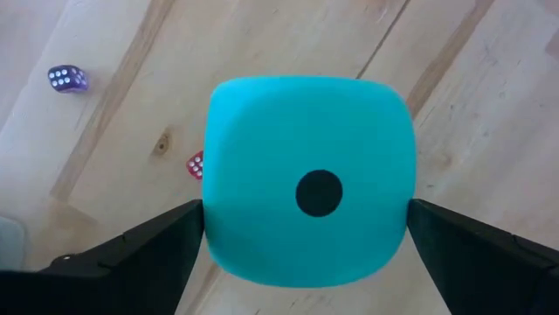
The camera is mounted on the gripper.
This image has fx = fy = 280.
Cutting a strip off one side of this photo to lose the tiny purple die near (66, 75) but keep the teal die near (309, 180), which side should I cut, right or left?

left

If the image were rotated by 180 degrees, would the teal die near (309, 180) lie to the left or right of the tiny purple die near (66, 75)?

left

